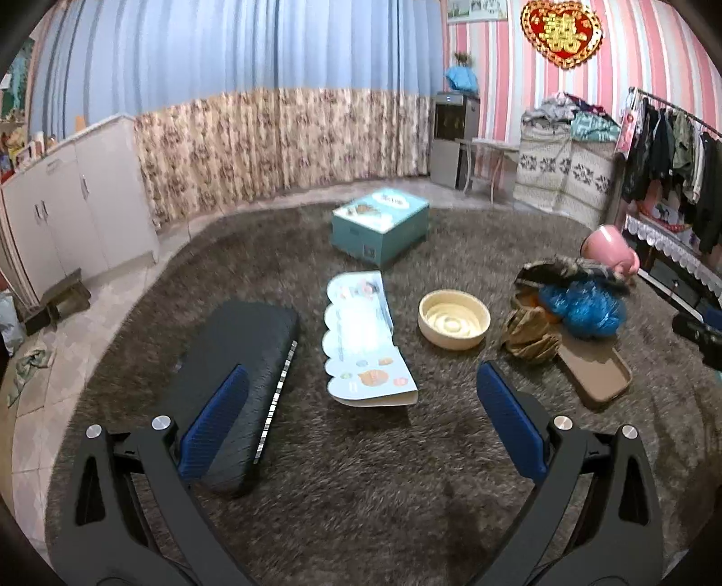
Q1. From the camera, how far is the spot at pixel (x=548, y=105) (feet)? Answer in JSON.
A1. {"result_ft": 4.4}

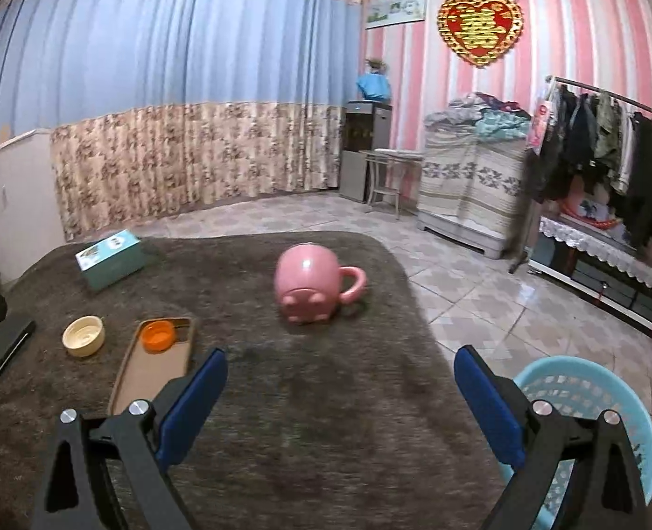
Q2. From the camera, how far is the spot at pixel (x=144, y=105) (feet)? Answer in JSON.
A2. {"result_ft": 5.4}

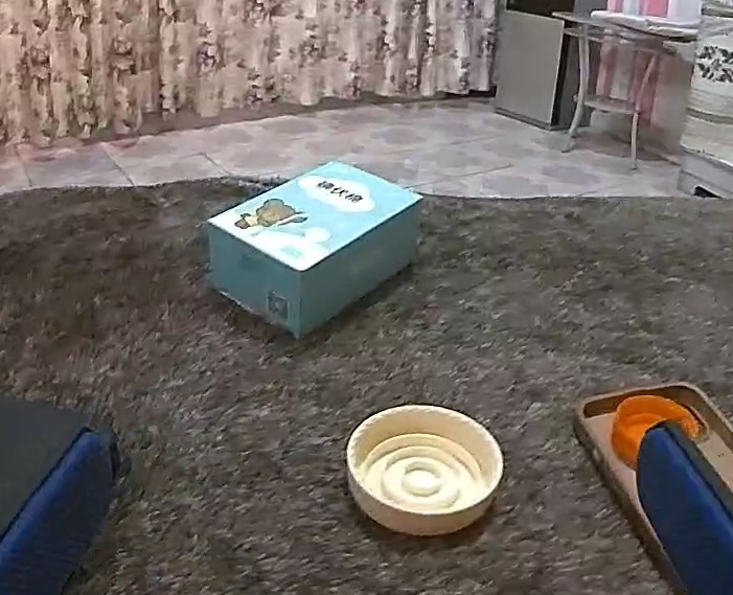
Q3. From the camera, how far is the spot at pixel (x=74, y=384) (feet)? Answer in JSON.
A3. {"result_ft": 0.9}

